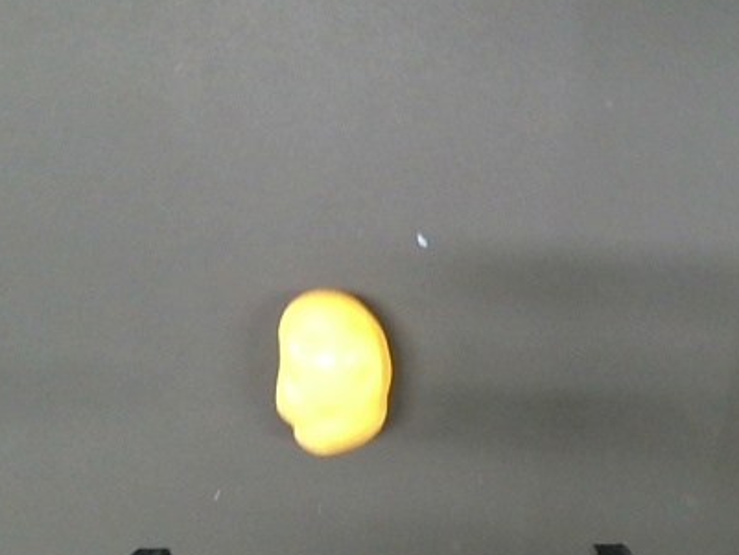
Is the potato @ (332, 371) less than 0.2 meters out from the lens? (Y/N) N
Estimate the camera's range to pixel (489, 537). Give it in meters. Maybe 0.457 meters.
Say how far pixel (686, 345) is from the potato @ (332, 371). Give it in meters. roughly 0.213 meters
Any idea how far pixel (2, 318) is from pixel (37, 159) (meters)? 0.101 meters
